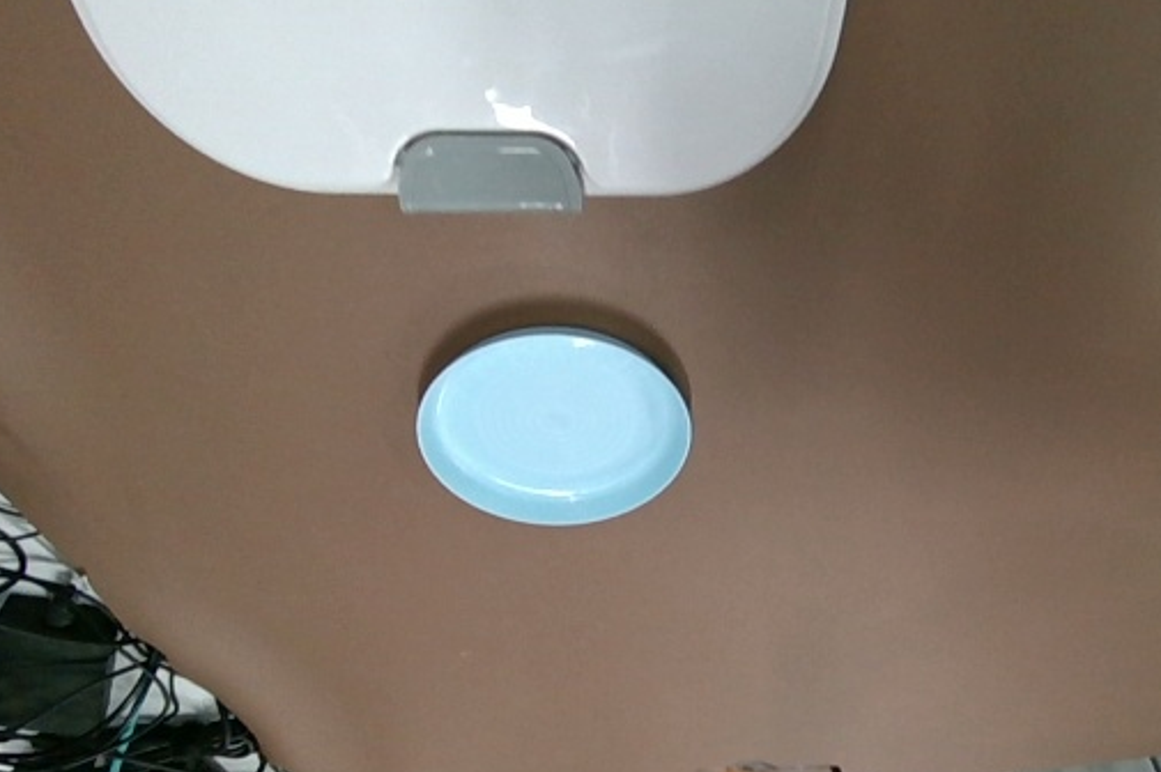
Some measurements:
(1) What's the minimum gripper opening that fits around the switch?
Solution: 1.1 inches
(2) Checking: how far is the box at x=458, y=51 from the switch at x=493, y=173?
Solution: 1.6 inches
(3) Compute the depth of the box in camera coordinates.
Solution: 11.3 inches
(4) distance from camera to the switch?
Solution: 12.4 inches
